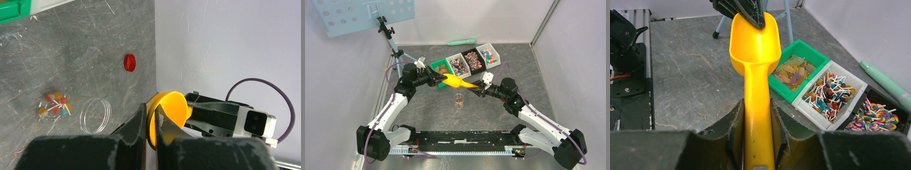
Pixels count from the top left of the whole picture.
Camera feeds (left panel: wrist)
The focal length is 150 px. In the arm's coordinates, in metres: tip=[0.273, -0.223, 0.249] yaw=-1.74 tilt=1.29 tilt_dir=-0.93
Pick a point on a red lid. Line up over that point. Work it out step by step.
Red lid: at (129, 62)
Where the gripper would land: (10, 91)
Error right in the picture ≈ 0.349 m
Error up in the picture ≈ 0.054 m
Picture right, in the arm's axes = (cos(yaw), sin(yaw)) = (cos(-1.74), sin(-1.74)) = (-0.168, -0.986)
Picture up, in the arm's axes = (-sin(yaw), cos(yaw)) = (0.986, -0.168)
Move = error right × picture right + error up × picture up = 0.349 × (-0.168, -0.986) + 0.054 × (0.986, -0.168) = (-0.005, -0.353) m
Goal = tip + move = (0.273, -0.223) + (-0.005, -0.353) = (0.268, -0.576) m
Distance to move = √((-0.005)² + (-0.353)²) = 0.353 m
Lined up before moving (within 0.02 m)? 0.353 ≥ 0.02, so no
